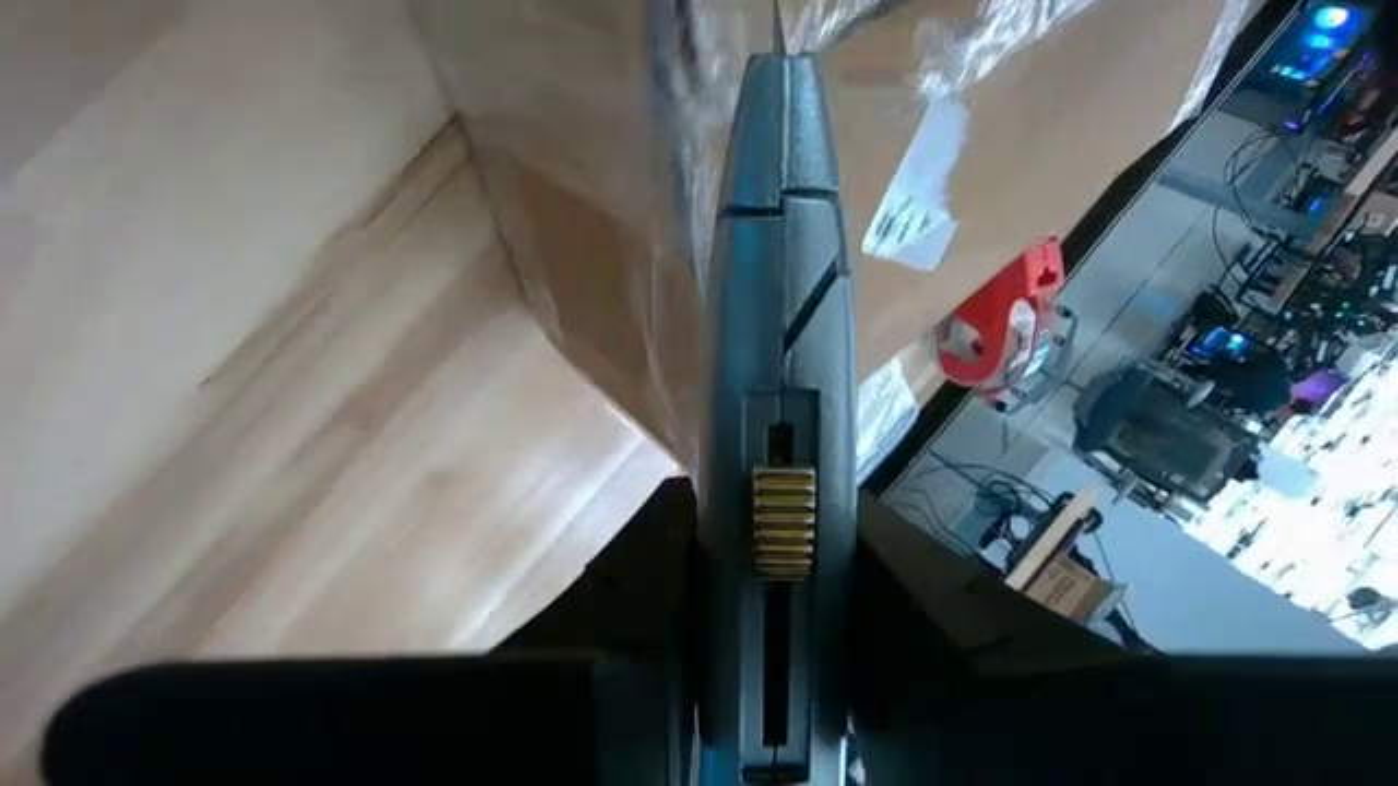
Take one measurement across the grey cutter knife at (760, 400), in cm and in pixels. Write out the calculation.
Actual span ≈ 1.7 cm
Endpoints: (708, 400), (855, 400)
Apparent span = 855 − 708 = 147 px
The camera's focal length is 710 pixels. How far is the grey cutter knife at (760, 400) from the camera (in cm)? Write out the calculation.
Depth = focal length × actual span / apparent span = 710 × 1.7 / 147 = 8.2 cm
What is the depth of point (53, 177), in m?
0.131
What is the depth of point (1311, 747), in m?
0.035
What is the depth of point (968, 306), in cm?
44.2
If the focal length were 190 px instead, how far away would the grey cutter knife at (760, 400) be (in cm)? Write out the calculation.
Depth = focal length × actual span / apparent span = 190 × 1.7 / 147 = 2.2 cm
